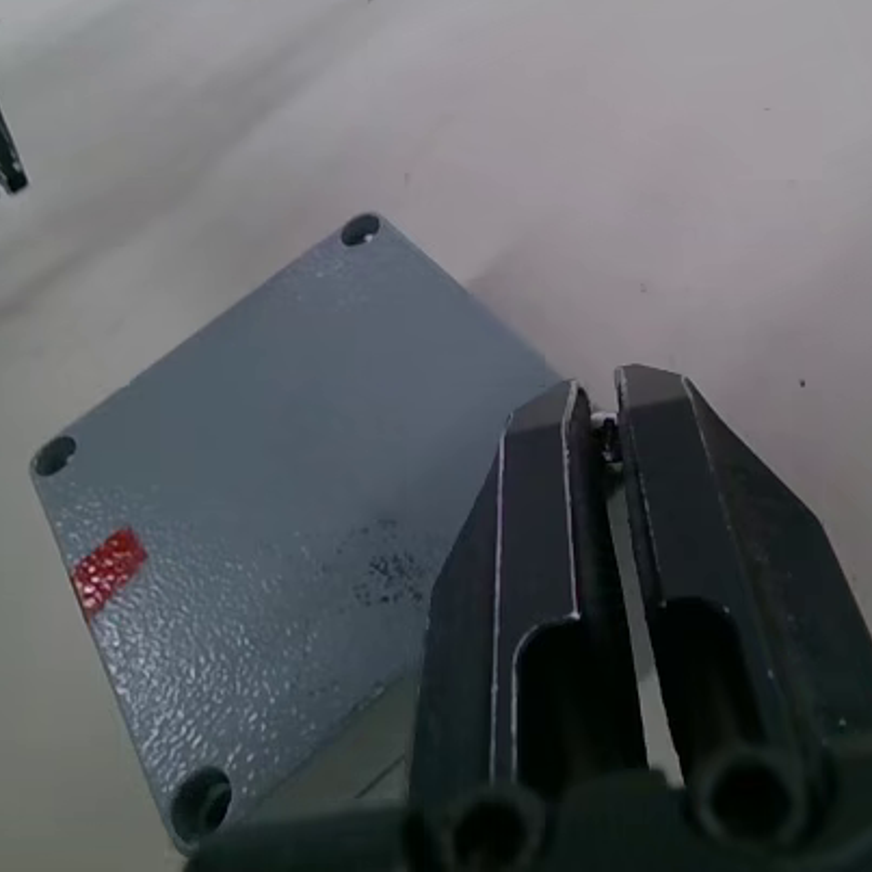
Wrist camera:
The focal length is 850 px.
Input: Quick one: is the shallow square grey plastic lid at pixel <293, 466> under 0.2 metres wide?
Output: Yes
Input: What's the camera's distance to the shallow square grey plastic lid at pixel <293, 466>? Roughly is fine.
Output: 12 centimetres
